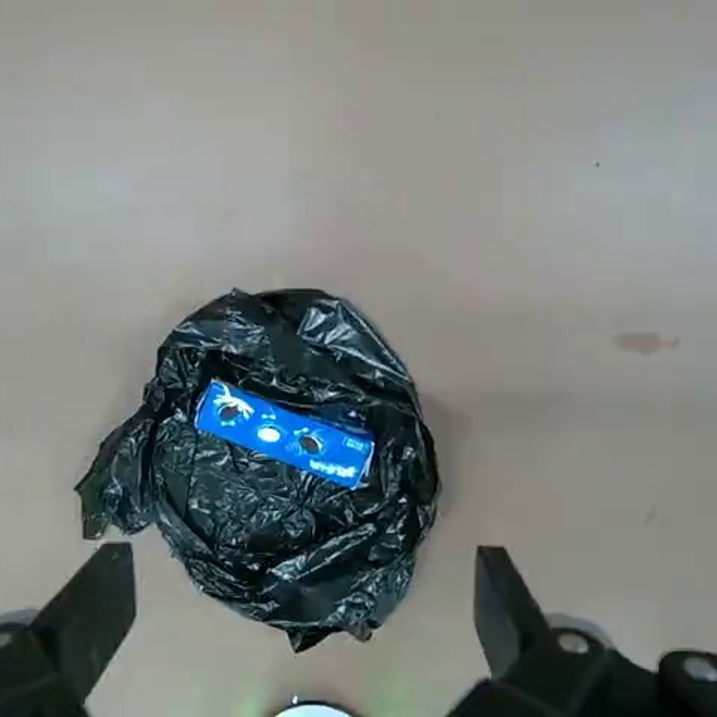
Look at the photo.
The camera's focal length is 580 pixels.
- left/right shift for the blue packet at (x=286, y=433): Left 0.05 meters.
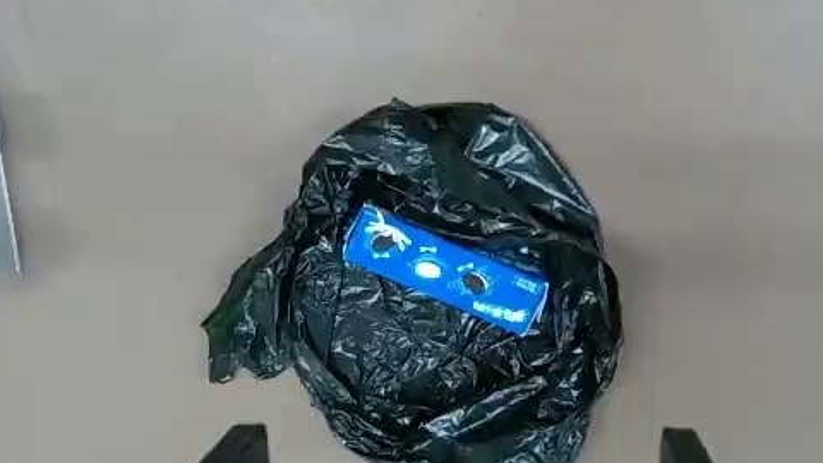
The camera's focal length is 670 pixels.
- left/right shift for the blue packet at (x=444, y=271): Left 0.05 meters.
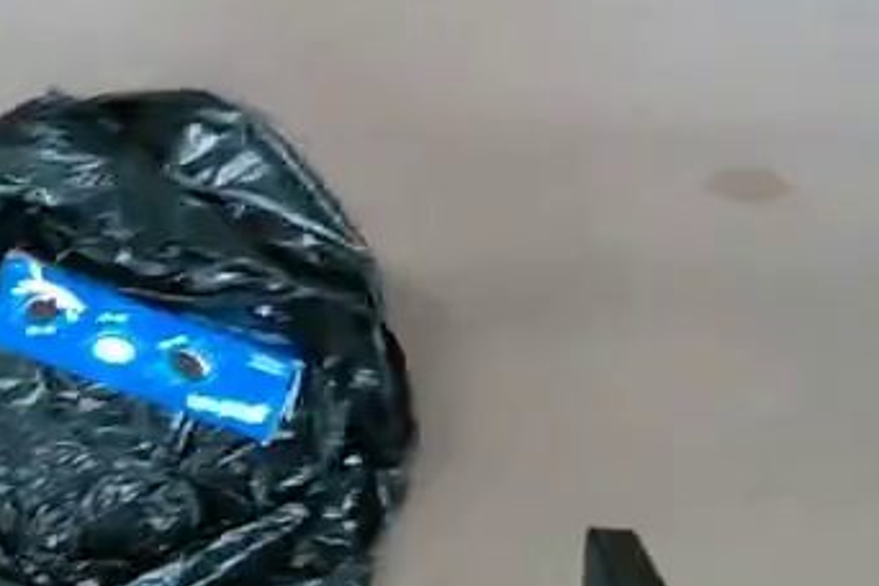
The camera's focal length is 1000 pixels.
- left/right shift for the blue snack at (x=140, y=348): Left 0.12 meters.
